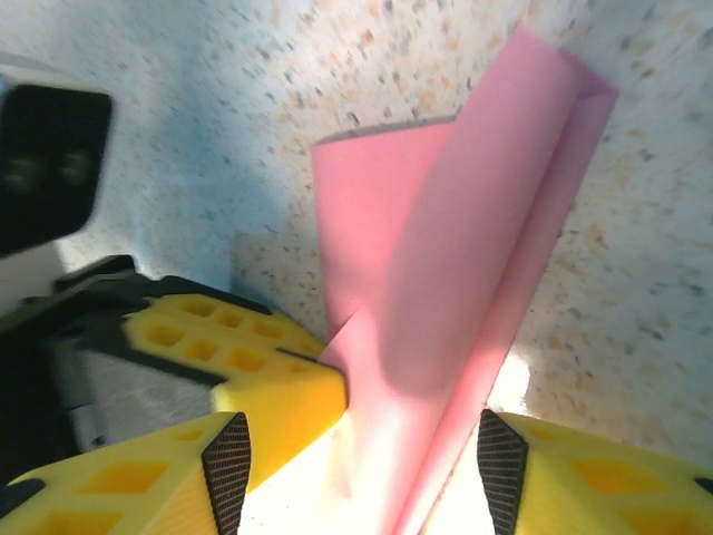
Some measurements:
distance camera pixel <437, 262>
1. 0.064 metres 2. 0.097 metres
2
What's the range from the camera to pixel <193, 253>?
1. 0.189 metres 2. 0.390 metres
1
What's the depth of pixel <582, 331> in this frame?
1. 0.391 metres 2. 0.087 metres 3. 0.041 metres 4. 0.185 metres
2
